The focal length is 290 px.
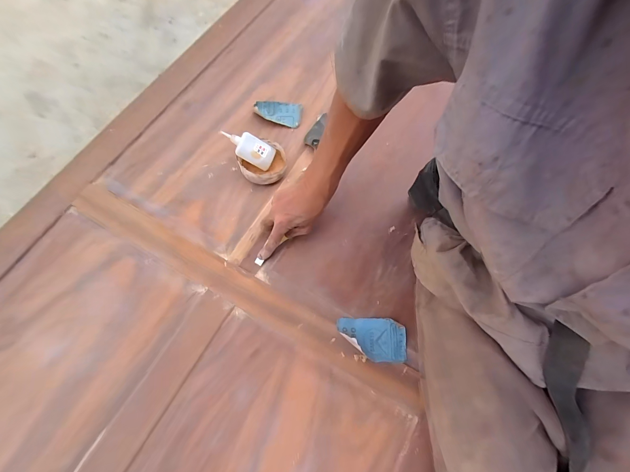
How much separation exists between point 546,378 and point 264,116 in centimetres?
65.2

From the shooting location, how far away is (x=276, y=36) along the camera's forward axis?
73.5 cm

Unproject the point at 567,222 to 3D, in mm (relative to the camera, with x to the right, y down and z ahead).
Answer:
(179, -9, 203)

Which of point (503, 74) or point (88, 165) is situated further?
point (88, 165)

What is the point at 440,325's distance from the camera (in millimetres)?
364

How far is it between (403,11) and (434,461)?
1.619 feet

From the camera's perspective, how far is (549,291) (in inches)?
9.67

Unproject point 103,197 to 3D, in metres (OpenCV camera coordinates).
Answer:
(-0.433, -0.079, 0.589)

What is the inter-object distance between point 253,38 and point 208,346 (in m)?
0.74

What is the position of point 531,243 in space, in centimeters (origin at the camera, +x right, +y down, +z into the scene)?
(17.0, 0.6, 22.5)

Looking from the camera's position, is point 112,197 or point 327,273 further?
point 112,197

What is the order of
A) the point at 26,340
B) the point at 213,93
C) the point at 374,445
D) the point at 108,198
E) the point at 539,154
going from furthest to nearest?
the point at 213,93 > the point at 108,198 > the point at 26,340 > the point at 374,445 > the point at 539,154

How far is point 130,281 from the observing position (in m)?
0.52

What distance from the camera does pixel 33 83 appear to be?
4.889 ft

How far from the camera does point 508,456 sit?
0.32m

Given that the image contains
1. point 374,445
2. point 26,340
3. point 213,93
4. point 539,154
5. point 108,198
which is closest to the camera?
point 539,154

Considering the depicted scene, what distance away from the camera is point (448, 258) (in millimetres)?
353

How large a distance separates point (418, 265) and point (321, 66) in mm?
551

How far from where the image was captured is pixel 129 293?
1.673 feet

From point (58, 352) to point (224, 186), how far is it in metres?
0.39

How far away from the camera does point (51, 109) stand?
4.471ft

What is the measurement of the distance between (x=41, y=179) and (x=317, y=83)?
1.18m

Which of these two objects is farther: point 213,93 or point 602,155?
point 213,93
